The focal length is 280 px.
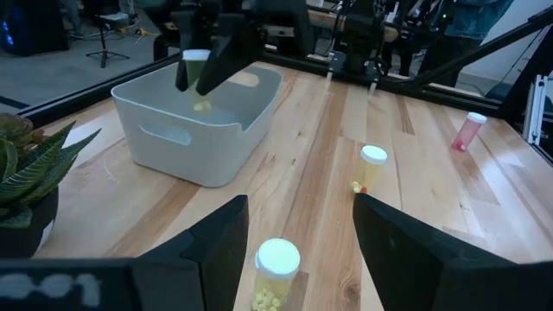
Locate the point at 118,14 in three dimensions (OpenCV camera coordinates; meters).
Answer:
(-2.111, -1.910, 3.655)

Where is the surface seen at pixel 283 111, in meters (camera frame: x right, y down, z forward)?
(0.009, -0.084, 0.499)

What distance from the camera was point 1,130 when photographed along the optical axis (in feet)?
0.558

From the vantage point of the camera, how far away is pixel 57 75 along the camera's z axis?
2479 mm

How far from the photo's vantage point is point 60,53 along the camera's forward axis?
9.581ft

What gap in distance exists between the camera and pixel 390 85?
68.9 cm

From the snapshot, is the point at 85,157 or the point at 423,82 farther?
the point at 423,82

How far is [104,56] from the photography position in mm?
2965

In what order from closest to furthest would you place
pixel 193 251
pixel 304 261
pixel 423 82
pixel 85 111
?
pixel 193 251, pixel 304 261, pixel 85 111, pixel 423 82

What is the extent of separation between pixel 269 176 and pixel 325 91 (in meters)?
0.348

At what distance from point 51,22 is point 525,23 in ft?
12.268

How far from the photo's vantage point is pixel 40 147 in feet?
0.581

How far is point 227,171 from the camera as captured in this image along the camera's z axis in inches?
11.67

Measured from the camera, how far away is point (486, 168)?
1.463 ft

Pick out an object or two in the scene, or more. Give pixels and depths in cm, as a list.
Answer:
- basket [207,137]: 26.4 cm

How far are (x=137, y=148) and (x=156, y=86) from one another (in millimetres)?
84

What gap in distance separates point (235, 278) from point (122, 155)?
30.2cm

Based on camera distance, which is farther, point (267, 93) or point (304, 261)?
point (267, 93)
